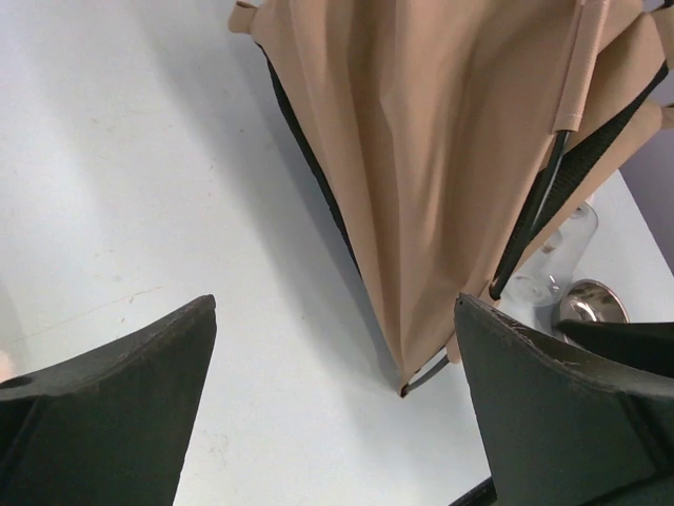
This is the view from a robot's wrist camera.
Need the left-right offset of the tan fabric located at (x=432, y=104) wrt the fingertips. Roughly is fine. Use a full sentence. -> Measured sideways from the fingers, the position of the tan fabric located at (x=432, y=104) is 6 cm right.
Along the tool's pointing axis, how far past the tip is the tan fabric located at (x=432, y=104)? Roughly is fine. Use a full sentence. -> In the pointing direction, the distance still to close between the jaws and the tan fabric located at (x=432, y=104) is 17 cm.
